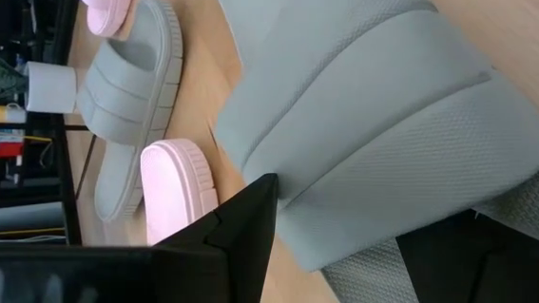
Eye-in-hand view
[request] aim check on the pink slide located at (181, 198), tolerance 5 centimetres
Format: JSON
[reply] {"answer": false}
